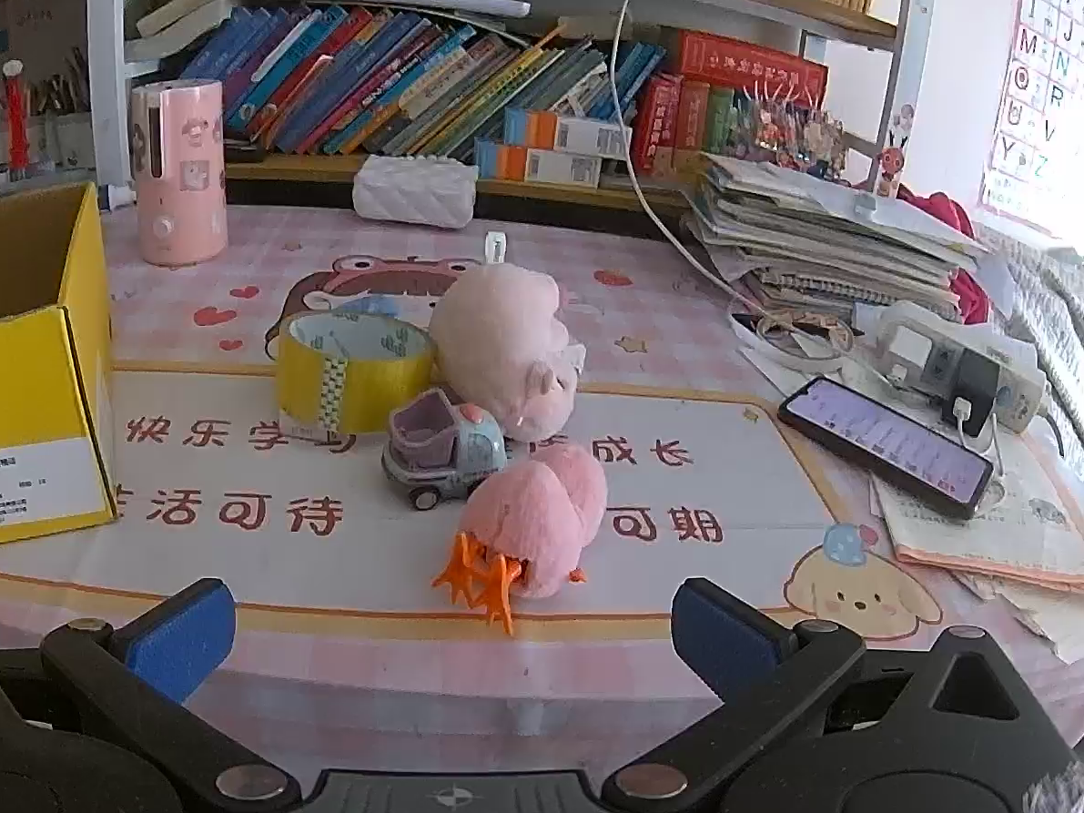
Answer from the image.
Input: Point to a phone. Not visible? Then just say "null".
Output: (887, 445)
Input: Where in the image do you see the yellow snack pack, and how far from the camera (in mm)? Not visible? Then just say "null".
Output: null
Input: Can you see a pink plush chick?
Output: Yes
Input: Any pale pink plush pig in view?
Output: Yes
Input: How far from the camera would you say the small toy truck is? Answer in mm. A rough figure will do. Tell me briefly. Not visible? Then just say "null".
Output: From where the picture was taken, the small toy truck is about 326 millimetres away.
